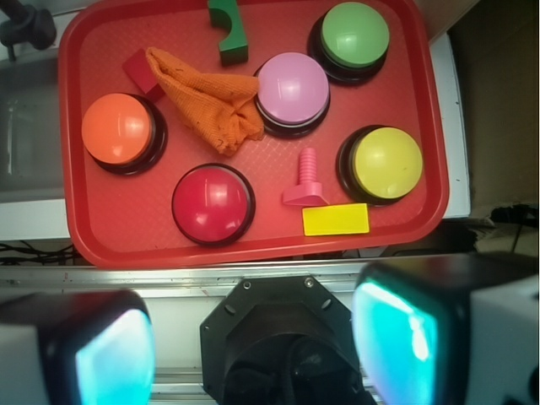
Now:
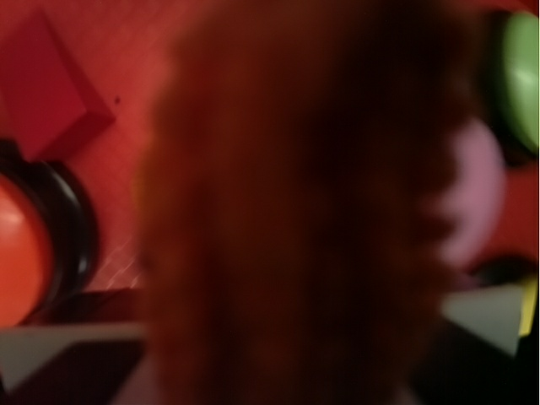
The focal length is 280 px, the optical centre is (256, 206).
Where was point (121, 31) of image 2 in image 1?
[184, 52]
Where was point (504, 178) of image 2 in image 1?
[359, 92]
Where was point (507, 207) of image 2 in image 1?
[365, 106]
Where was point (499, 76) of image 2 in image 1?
[325, 43]
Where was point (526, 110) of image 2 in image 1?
[339, 52]
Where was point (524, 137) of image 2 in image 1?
[345, 64]
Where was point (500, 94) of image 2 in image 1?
[327, 49]
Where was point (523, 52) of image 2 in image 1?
[332, 30]
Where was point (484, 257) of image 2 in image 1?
[358, 131]
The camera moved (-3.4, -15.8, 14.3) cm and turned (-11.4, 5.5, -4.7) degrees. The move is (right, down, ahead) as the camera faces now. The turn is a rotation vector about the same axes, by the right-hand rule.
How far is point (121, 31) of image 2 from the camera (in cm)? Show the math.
Same point in image 1: (184, 52)
Lens distortion: too large to triangulate
Estimated depth ≈ 10.3 cm
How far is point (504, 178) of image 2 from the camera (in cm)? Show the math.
Same point in image 1: (359, 92)
Lens distortion: too large to triangulate
Estimated depth ≈ 13.6 cm
